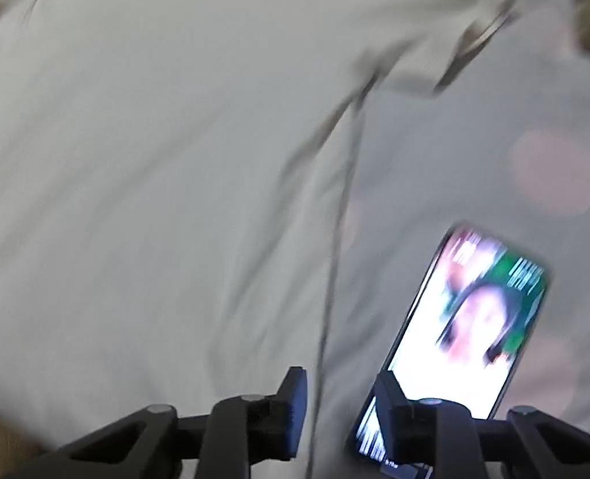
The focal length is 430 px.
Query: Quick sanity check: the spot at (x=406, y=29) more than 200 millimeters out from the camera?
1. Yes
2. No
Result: 1. Yes
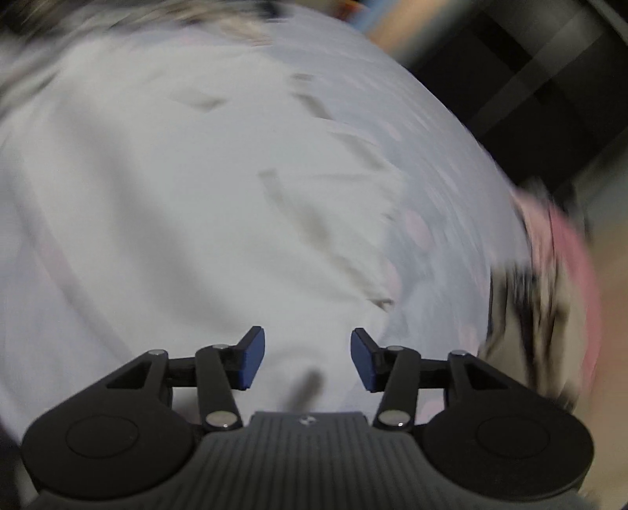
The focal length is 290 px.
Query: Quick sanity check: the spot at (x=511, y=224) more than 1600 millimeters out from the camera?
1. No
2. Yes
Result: 1. No
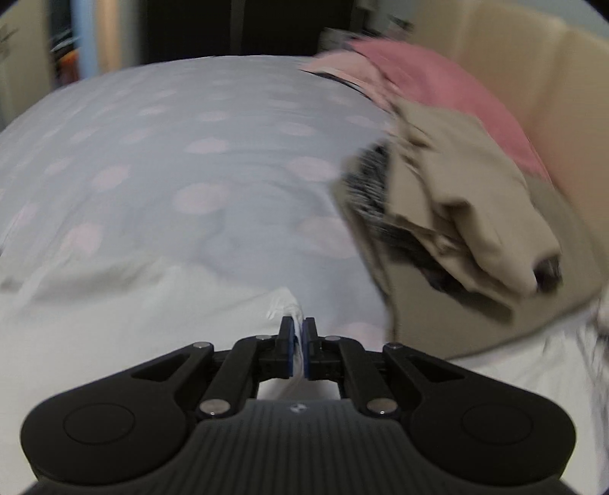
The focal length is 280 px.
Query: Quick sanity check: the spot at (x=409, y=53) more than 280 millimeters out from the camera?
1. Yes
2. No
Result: 1. Yes
